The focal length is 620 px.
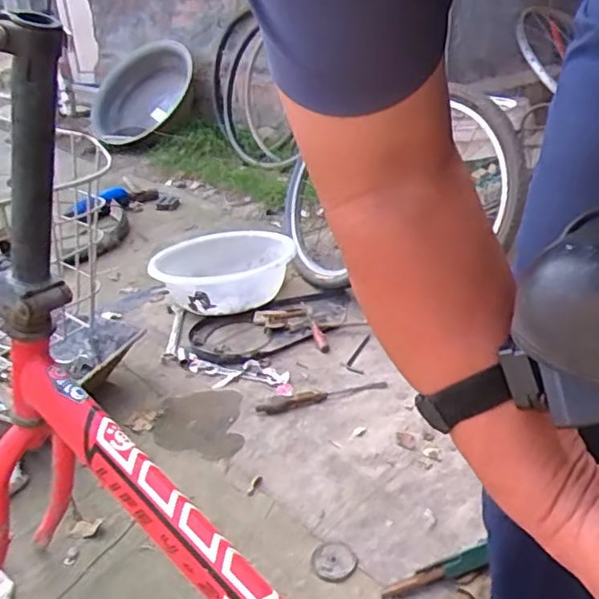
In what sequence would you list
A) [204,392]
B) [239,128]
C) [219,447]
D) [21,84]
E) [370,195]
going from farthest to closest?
[239,128] > [204,392] > [219,447] > [21,84] > [370,195]

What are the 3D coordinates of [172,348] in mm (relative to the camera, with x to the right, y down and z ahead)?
(-256, 99, 1247)

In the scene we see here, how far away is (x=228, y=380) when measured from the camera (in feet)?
3.747

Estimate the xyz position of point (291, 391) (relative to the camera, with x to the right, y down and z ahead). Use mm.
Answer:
(-14, 167, 1122)

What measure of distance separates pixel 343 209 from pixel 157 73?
8.009ft

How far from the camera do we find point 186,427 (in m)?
1.046

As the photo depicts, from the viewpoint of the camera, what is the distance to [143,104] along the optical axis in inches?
94.78

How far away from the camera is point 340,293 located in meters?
1.425

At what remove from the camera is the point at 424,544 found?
2.655 feet

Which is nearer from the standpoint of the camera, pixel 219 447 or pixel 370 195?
pixel 370 195

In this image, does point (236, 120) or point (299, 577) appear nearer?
point (299, 577)

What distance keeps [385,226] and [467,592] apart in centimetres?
59.7

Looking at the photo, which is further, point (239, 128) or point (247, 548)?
point (239, 128)

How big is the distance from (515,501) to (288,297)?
3.650 feet

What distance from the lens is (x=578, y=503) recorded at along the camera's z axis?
1.053 ft

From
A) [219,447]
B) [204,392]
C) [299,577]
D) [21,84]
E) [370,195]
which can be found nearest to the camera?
[370,195]

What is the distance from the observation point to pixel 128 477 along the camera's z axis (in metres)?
0.519

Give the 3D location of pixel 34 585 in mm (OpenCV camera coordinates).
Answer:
(-337, 365, 789)

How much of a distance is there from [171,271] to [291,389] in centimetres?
41.0

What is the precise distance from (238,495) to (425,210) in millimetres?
716

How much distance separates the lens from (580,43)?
390mm

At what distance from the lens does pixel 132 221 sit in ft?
5.800

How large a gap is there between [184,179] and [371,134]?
1916 mm
